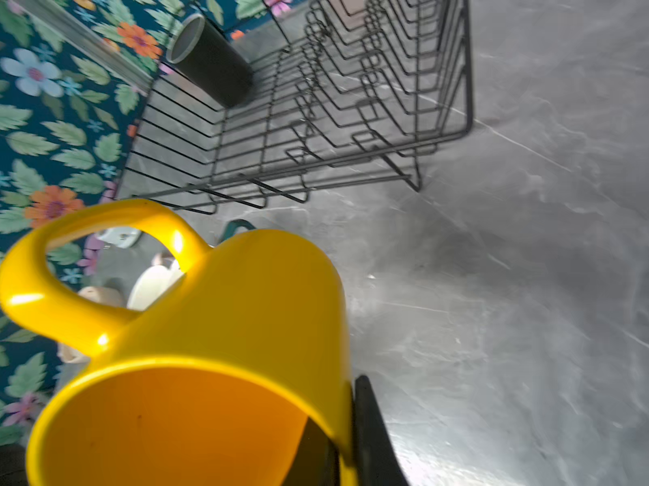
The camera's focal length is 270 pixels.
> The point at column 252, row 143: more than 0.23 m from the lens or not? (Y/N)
Y
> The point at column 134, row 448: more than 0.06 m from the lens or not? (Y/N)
Y
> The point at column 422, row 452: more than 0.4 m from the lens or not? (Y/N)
N
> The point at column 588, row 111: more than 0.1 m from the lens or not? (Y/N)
Y
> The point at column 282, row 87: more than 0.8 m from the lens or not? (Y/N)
N
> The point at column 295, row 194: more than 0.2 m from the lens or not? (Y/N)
Y
